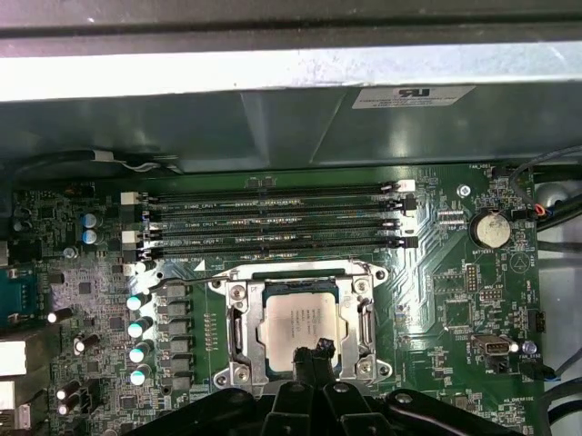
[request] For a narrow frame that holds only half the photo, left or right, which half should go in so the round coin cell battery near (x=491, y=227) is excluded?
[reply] left
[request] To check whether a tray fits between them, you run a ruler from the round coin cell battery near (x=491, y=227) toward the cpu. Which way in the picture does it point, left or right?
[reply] left
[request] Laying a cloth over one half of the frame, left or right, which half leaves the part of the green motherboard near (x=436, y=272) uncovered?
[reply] left
